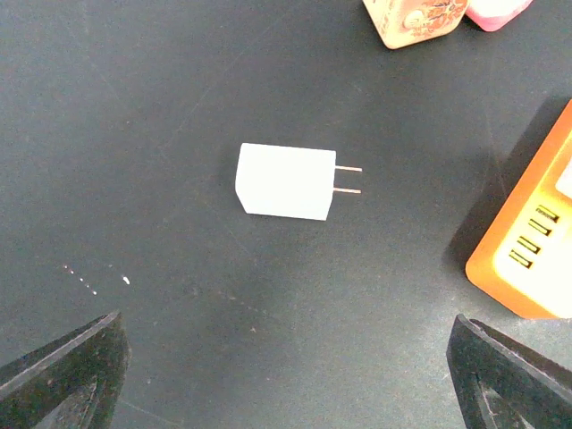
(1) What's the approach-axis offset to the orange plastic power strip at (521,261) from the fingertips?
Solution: approximately 84 mm
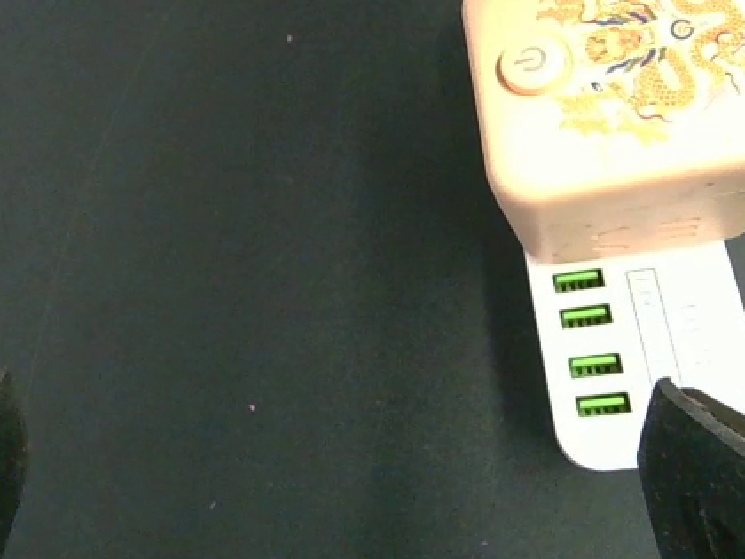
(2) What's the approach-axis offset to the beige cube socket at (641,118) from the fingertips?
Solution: approximately 50 mm
